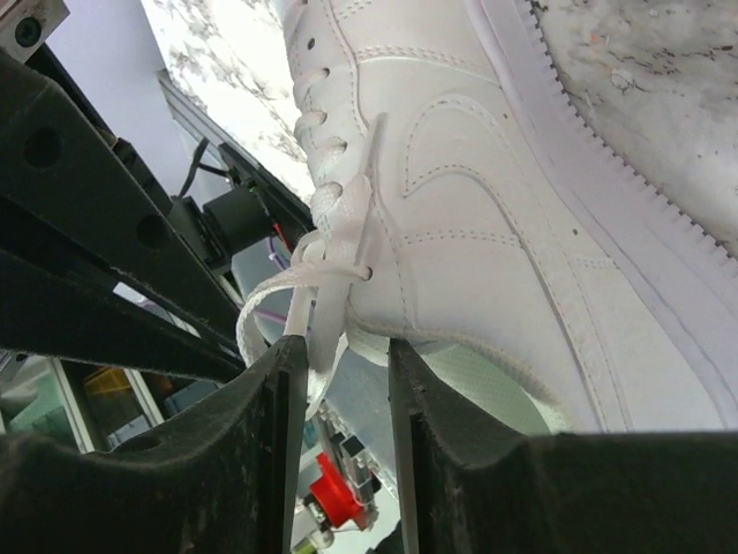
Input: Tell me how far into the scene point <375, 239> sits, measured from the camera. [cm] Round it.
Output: 14 centimeters
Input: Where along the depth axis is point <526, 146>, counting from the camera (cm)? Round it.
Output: 16 centimeters
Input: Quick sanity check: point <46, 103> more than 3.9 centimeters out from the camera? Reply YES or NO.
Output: YES
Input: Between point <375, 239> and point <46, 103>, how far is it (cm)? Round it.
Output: 8 centimeters
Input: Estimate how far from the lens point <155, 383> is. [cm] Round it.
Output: 255 centimeters
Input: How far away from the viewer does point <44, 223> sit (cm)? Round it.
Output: 10 centimeters
